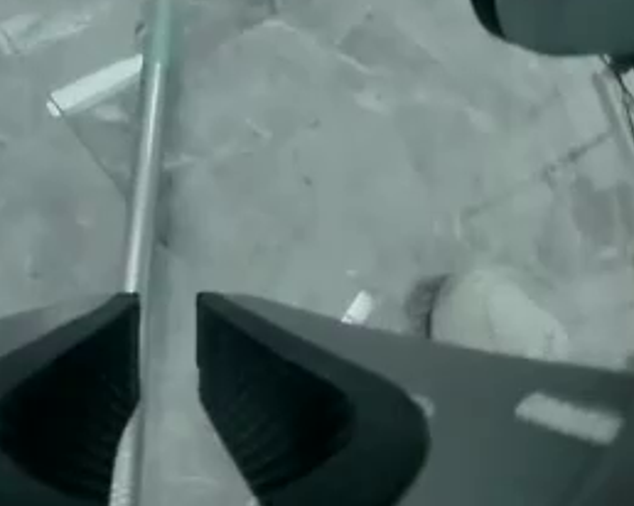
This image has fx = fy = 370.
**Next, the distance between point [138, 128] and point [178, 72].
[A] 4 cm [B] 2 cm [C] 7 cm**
C

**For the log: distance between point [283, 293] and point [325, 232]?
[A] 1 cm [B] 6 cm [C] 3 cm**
B

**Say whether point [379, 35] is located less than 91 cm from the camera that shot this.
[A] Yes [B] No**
A

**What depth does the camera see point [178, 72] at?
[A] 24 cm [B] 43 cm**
A

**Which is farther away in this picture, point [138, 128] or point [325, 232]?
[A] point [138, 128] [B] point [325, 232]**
B

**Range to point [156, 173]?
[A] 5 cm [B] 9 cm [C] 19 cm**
C

